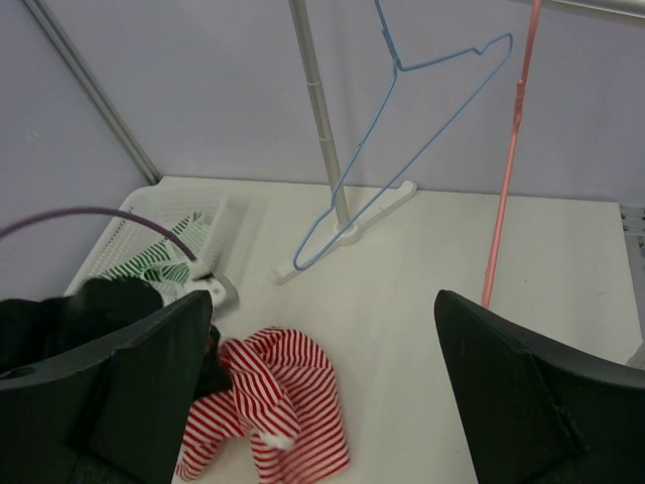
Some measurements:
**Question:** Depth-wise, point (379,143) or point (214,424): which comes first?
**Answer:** Point (214,424)

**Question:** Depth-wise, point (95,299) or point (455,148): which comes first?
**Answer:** Point (95,299)

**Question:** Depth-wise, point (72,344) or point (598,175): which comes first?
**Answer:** Point (72,344)

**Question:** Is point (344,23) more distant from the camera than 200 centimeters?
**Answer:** No

